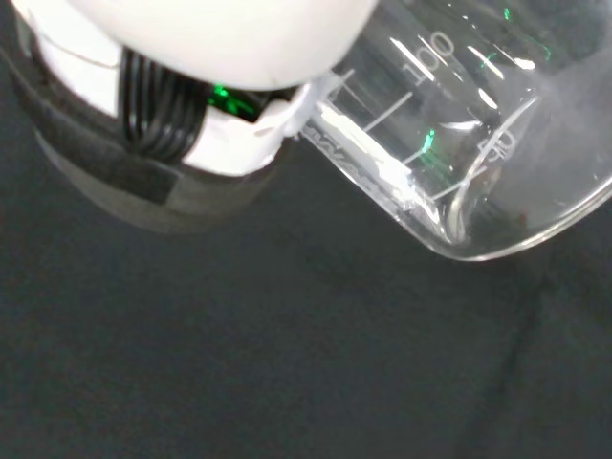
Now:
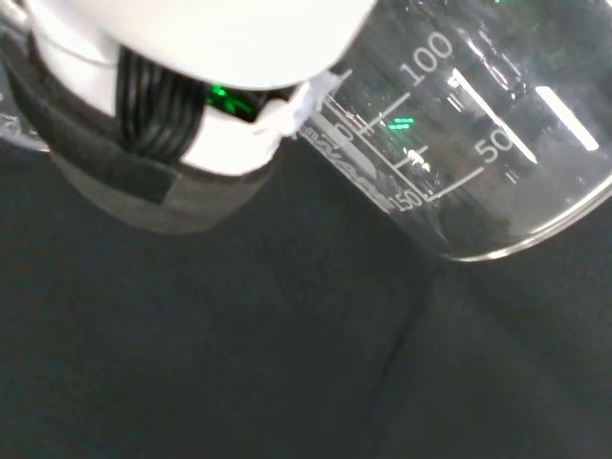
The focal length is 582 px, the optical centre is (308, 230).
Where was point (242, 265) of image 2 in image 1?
[324, 296]
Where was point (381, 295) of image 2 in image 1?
[480, 318]
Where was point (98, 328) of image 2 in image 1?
[186, 368]
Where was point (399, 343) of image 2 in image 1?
[508, 370]
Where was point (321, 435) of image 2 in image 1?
out of view
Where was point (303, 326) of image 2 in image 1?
[397, 356]
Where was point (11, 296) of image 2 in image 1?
[102, 341]
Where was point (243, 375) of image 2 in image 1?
[336, 411]
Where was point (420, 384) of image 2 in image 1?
[539, 416]
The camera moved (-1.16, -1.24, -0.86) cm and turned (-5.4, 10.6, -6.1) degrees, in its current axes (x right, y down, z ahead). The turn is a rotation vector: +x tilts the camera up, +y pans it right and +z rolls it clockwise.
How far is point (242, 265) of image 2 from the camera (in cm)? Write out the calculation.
Match in image 1: (324, 296)
Lens distortion: small
With the camera's turn undone = (324, 296) rotated by (5.4, -10.6, 6.1) degrees = (212, 237)
Disparity in x = 212 − 242 = -30 px
Pixels from centre = 212 − 308 = -96 px
Depth = (focal length × move right − pixels from centre × move ahead) / disparity = (582 × (-1.16) − (-96) × (-0.86)) / (-30) = (-675.12 − 82.56) / (-30) = -757.68 / (-30) = 25.3 cm
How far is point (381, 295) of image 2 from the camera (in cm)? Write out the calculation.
Match in image 1: (480, 318)
Lens distortion: small
With the camera's turn undone = (480, 318) rotated by (5.4, -10.6, 6.1) degrees = (360, 272)
Disparity in y = 272 − 295 = -23 px
Pixels from centre = 272 − 230 = 42 px
Depth = (focal length × move down − pixels from centre × move ahead) / disparity = (582 × (-1.24) − 42 × (-0.86)) / (-23) = (-721.68 − (-36.12)) / (-23) = -685.56 / (-23) = 29.8 cm
